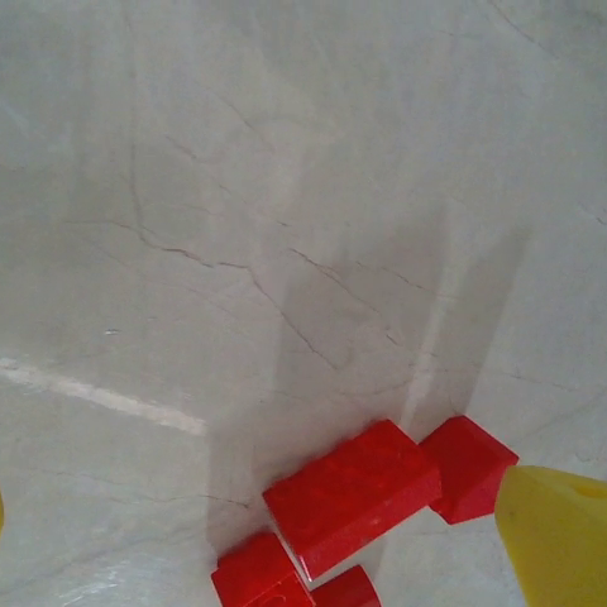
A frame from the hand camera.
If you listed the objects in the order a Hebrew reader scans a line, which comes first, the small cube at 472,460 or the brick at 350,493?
The small cube
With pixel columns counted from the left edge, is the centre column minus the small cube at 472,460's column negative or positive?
Negative
